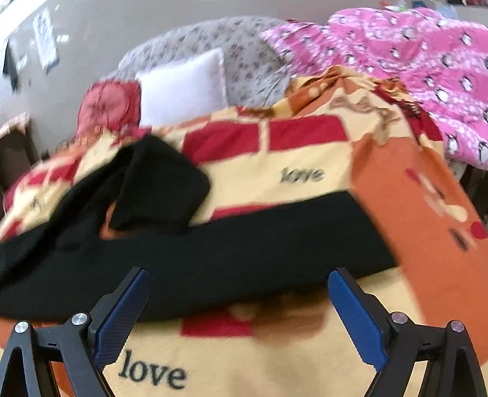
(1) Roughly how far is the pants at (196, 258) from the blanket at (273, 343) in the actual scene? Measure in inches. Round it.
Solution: 4 in.
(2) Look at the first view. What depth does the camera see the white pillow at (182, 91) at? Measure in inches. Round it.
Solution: 32 in.
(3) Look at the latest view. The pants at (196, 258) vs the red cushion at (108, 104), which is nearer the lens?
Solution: The pants.
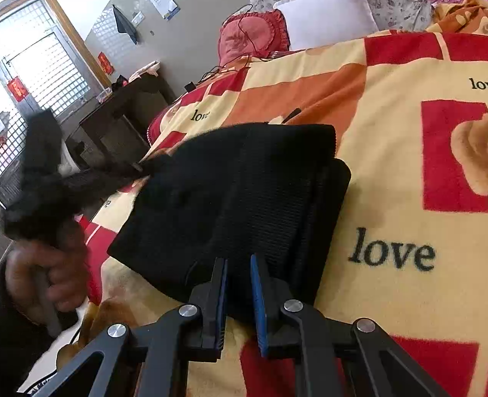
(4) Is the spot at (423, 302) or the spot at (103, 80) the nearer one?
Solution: The spot at (423, 302).
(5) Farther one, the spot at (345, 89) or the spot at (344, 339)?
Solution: The spot at (345, 89).
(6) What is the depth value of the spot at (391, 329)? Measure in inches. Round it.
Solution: 3 in.
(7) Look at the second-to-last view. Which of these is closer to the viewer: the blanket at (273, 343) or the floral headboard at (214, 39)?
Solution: The blanket.
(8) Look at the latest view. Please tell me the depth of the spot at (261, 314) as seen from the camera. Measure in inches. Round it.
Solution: 3 in.
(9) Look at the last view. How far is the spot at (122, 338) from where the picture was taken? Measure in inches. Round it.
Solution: 2 in.
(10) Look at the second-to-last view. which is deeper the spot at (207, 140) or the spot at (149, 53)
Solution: The spot at (149, 53).
